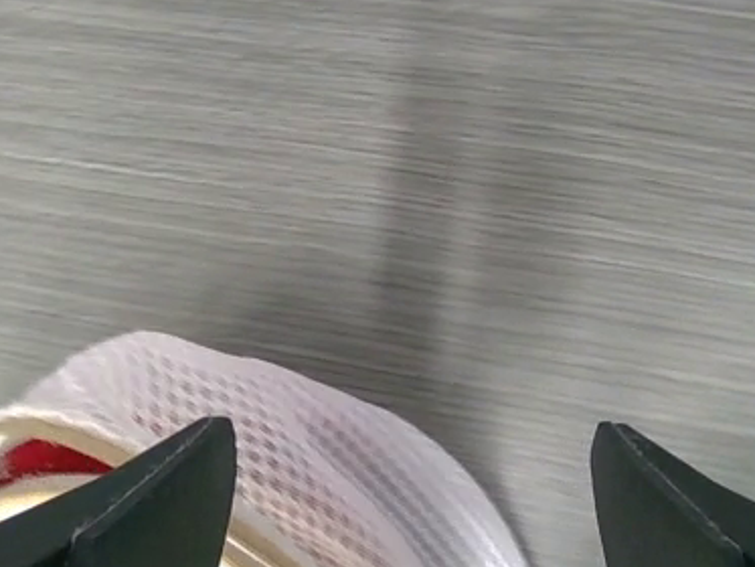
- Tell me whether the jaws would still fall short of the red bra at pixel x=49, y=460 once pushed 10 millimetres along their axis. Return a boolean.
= True
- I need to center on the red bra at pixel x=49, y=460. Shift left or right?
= left
